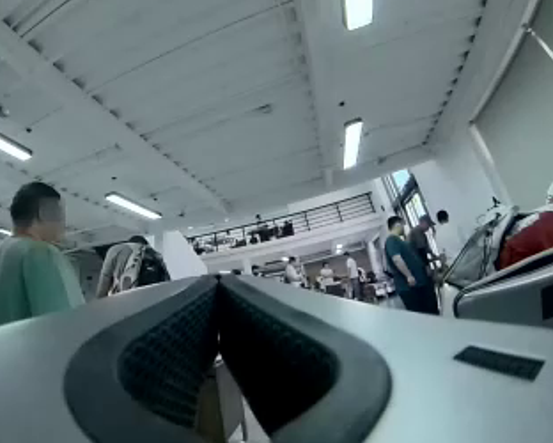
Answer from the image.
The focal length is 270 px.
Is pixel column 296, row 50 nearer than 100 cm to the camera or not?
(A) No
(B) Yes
A

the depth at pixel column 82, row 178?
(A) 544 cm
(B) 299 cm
B

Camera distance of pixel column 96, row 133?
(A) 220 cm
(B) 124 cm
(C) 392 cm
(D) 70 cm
A

